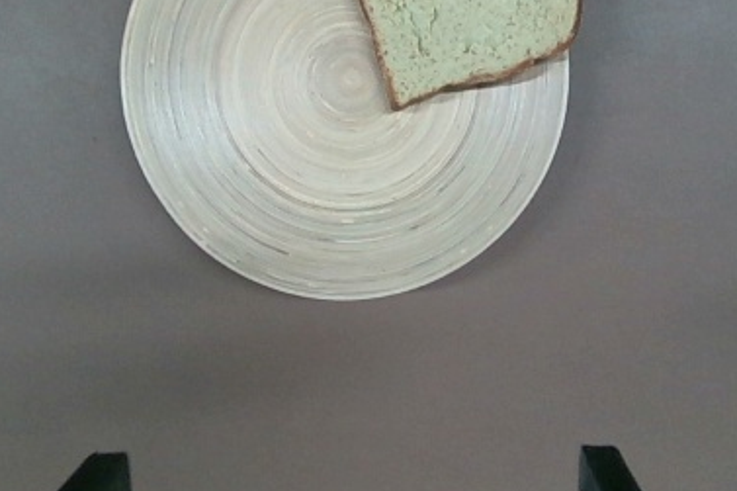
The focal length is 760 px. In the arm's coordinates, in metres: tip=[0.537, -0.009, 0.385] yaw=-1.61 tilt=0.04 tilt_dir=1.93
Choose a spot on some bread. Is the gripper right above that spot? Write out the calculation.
Bread: at (466, 2)
Going straight down, the gripper lands at: (412, 209)
Error right in the image ~ 0.040 m
Error up in the image ~ 0.139 m
Image right, in the arm's axes = (cos(yaw), sin(yaw)) = (cos(-1.61), sin(-1.61)) = (-0.039, -0.999)
Image up, in the arm's axes = (-sin(yaw), cos(yaw)) = (0.999, -0.039)
Move = error right * image right + error up * image up = 0.040 * (-0.039, -0.999) + 0.139 * (0.999, -0.039) = (0.137, -0.045) m
Target = tip + move = (0.537, -0.009) + (0.137, -0.045) = (0.674, -0.054) m
Length of the move = sqrt(0.137**2 + (-0.045)**2) = 0.144 m
Lined up (within 0.02 m)? 0.144 >= 0.02, so no
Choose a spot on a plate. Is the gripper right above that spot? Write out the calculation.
Plate: at (264, 130)
Going straight down, the gripper lands at: (412, 209)
Error right in the image ~ -0.104 m
Error up in the image ~ 0.058 m
Image right, in the arm's axes = (cos(yaw), sin(yaw)) = (cos(-1.61), sin(-1.61)) = (-0.039, -0.999)
Image up, in the arm's axes = (-sin(yaw), cos(yaw)) = (0.999, -0.039)
Move = error right * image right + error up * image up = -0.104 * (-0.039, -0.999) + 0.058 * (0.999, -0.039) = (0.062, 0.102) m
Target = tip + move = (0.537, -0.009) + (0.062, 0.102) = (0.599, 0.093) m
Length of the move = sqrt(0.062**2 + 0.102**2) = 0.119 m
Lined up (within 0.02 m)? 0.119 >= 0.02, so no
